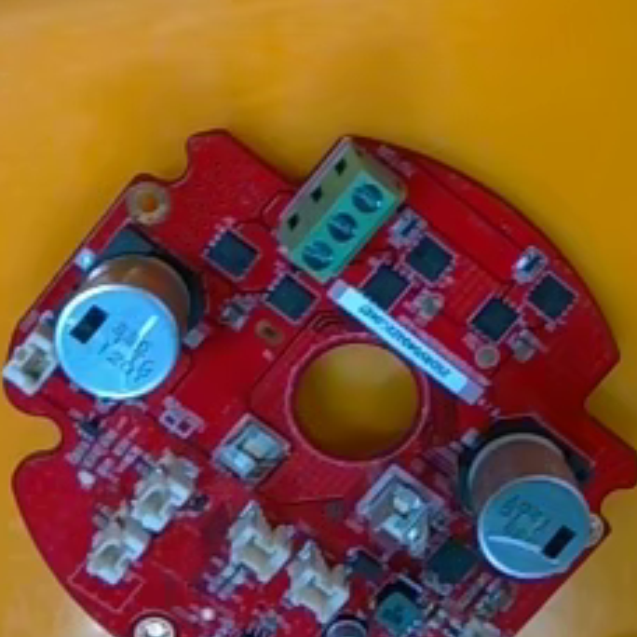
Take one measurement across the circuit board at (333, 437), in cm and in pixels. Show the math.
Physical size ≈ 9.0 cm
Opposite edges: (86, 240), (540, 603)
Size in the image = √((540 − 86)² + (603 − 240)²) = 581 px
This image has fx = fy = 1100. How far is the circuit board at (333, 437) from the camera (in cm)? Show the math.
Distance from the camera = focal length × physical size ÷ size in the image = 1100 × 9.0 ÷ 581 = 17.0 cm
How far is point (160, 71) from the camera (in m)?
0.155
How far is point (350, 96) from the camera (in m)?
0.156
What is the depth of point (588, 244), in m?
0.163
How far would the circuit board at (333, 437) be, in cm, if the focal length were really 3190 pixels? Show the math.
Distance from the camera = focal length × physical size ÷ size in the image = 3190 × 9.0 ÷ 581 = 49.4 cm
